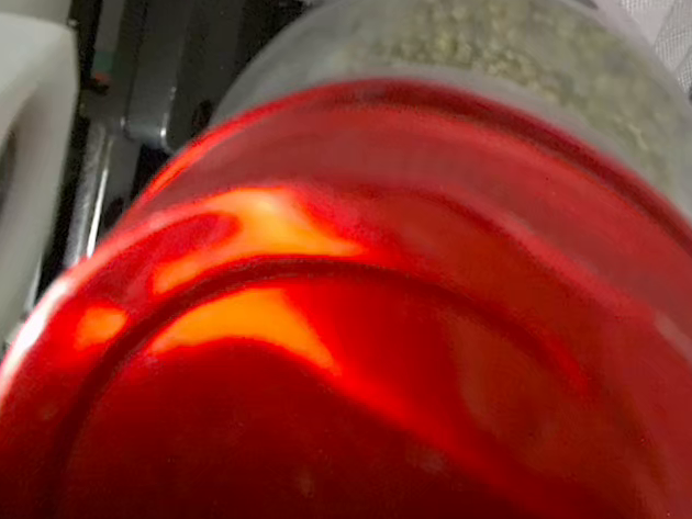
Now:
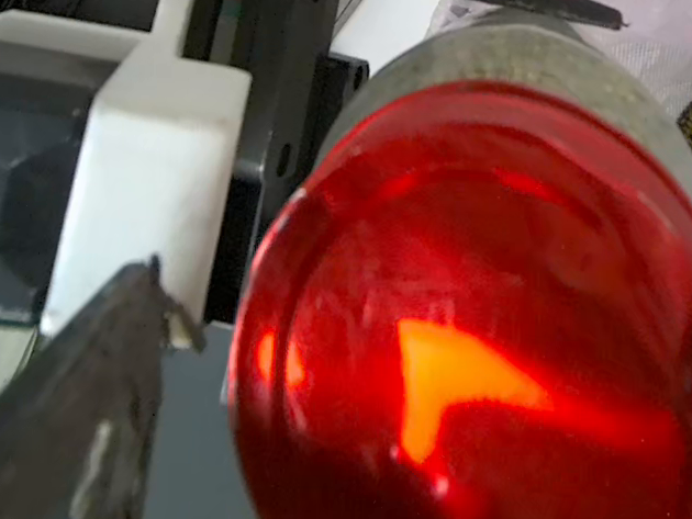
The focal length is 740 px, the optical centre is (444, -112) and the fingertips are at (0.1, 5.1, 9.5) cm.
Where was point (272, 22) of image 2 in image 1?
out of view
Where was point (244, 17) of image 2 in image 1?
out of view
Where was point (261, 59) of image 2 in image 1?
[162, 0]
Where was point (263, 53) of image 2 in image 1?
out of view
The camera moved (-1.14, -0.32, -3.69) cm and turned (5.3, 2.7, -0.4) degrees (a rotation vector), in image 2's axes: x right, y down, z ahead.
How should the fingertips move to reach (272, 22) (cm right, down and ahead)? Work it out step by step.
In image 1: out of view, so can't triangulate
Estimated depth ≈ 17.3 cm
Right of the camera ≈ -4.0 cm
Down from the camera ≈ 2.9 cm
Offset = (right, down, depth) - fingertips = (-4.0, 2.9, 17.3) - (0.1, 5.1, 9.5) = (-4.1, -2.2, 7.8) cm
Between the fingers? no
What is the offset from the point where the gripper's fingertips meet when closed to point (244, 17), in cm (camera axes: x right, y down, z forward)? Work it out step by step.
In image 1: out of view, so can't triangulate
Estimated depth ≈ 17.4 cm
Right of the camera ≈ -4.7 cm
Down from the camera ≈ 2.8 cm
Offset = (right, down, depth) - fingertips = (-4.7, 2.8, 17.4) - (0.1, 5.1, 9.5) = (-4.8, -2.3, 7.9) cm
Between the fingers? no
